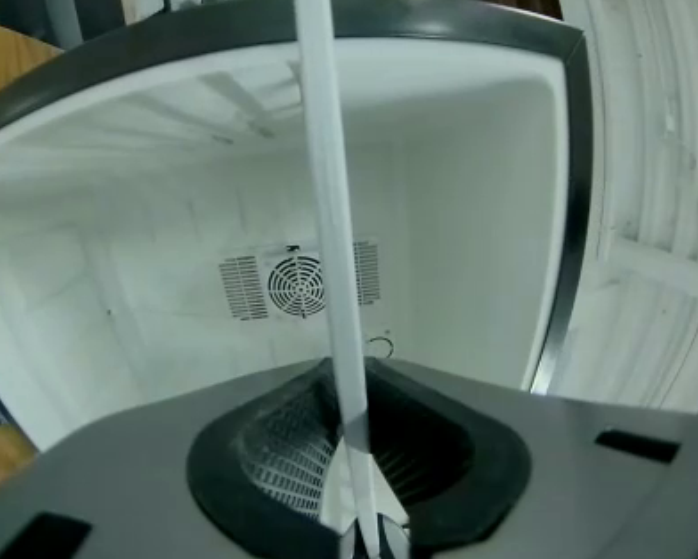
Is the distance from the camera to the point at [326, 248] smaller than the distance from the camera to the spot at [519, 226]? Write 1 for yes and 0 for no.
1
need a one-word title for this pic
Interior
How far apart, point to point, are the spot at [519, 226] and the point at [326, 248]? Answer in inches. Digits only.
4.6
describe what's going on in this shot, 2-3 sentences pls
The camera looks into an open, empty white compartment with a dark rim and a vented panel on its back wall, a bit like the inside of a fridge. A long pale bar runs down the middle of the view to the gripper at the bottom. Whitish paneling is visible on the right, outside the compartment.
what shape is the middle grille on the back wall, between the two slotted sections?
It's round, with concentric rings of slots.
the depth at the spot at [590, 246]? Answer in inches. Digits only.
49.4
